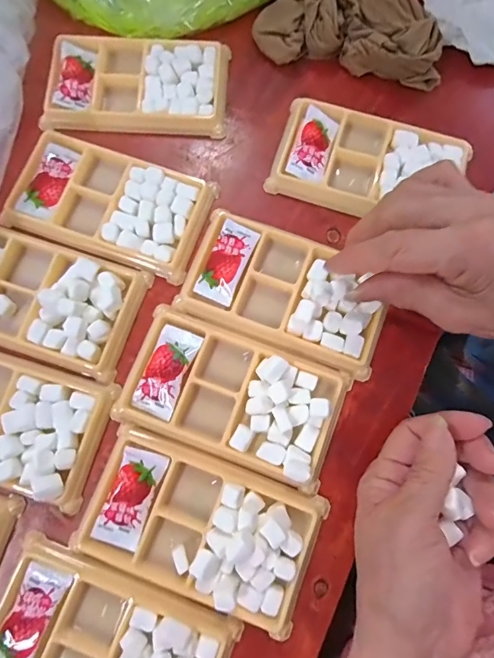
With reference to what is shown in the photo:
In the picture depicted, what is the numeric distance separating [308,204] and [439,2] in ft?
0.66

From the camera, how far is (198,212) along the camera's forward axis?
0.29 metres

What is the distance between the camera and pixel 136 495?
0.25 m

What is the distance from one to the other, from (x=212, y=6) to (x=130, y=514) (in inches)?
14.38

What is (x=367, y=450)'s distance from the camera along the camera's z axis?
0.871 feet

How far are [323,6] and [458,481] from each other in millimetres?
338

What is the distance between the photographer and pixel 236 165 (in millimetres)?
310

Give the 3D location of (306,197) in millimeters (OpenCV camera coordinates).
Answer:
(43, -95, 300)

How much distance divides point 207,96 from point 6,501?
0.31 meters

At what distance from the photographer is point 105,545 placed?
0.25 meters

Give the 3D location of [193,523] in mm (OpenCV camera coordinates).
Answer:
(-32, 116, 246)

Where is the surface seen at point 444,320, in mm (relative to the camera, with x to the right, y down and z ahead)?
(106, -4, 223)

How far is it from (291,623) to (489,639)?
13.3cm

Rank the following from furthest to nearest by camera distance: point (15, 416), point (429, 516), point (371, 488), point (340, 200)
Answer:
point (340, 200) → point (15, 416) → point (371, 488) → point (429, 516)

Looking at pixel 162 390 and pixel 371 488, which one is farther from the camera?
pixel 162 390

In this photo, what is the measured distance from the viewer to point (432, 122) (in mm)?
316

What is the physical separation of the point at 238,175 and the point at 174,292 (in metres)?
0.10

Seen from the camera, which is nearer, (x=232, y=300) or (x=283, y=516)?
(x=283, y=516)

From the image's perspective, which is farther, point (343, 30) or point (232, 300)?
point (343, 30)

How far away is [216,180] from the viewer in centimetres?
30.9

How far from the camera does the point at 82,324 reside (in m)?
0.27

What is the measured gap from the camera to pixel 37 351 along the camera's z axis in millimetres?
271

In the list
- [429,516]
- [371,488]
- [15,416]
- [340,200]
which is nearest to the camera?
[429,516]
